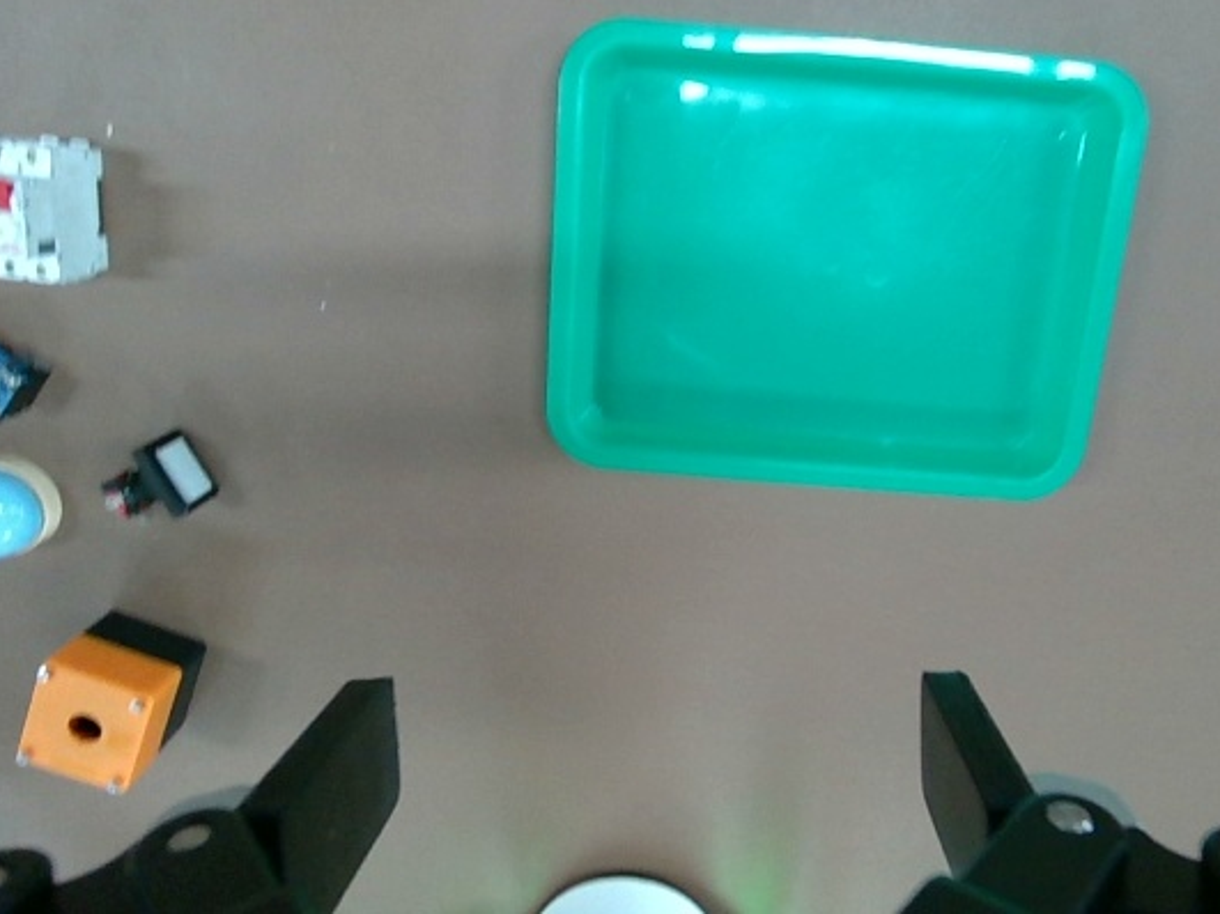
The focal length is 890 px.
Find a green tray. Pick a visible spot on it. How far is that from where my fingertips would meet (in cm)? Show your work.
Where the fingertips would meet: pixel (659, 690), depth: about 16.4 cm
Green tray: pixel (837, 249), depth: about 54.2 cm
Forward = object depth - fingertip depth = 54.2 - 16.4 = 37.8 cm
Right of the fingertips: about 8.3 cm
Down from the fingertips: about -13.1 cm
Total distance = sqrt(forward^2 + right^2 + down^2) = sqrt(37.8^2 + 8.3^2 + (-13.1)^2) = 40.9 cm
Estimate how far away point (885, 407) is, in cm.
56.7
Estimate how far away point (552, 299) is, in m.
0.53
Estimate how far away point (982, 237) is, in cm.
53.9
